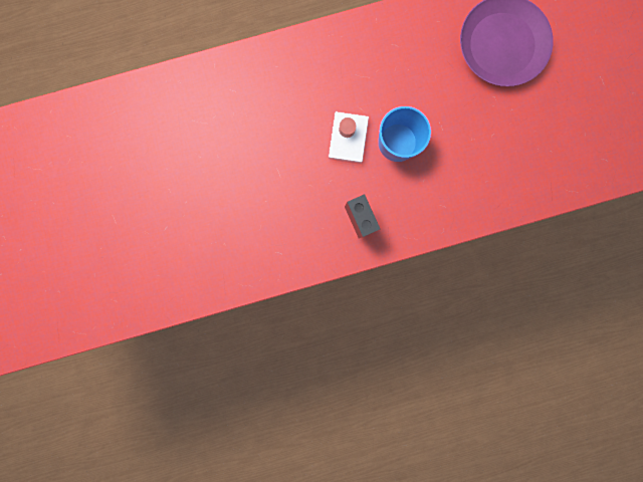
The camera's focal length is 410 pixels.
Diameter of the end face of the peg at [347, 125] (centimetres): 3.2 centimeters
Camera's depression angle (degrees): 88 deg
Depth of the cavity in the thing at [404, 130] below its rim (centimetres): 6.9 centimeters
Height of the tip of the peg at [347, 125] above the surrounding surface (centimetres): 2.4 centimeters
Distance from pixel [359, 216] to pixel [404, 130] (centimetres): 21.5 centimeters
